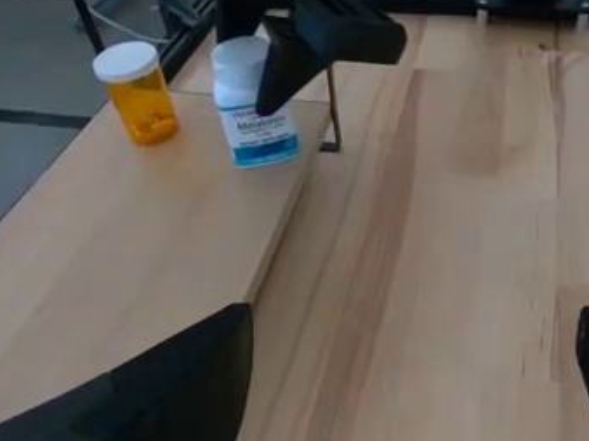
Gripper needs to face the white round cap near column 125, row 61. What's the shift across and up/down in inches? Roughly is fine. Just the number. Use signs: + is right and down.
=> -7, -1
Which direction, left or right, aligns the end effector with the white bottle near column 261, row 136?
=> left
Along the gripper's forward direction, how far do the fingertips have left to the white bottle near column 261, row 136 in inches? Roughly is fine. Just the number.
=> 12
Looking at this photo, what's the depth of the white round cap near column 125, row 61 in inches? Roughly is fine. Just the number.
=> 15
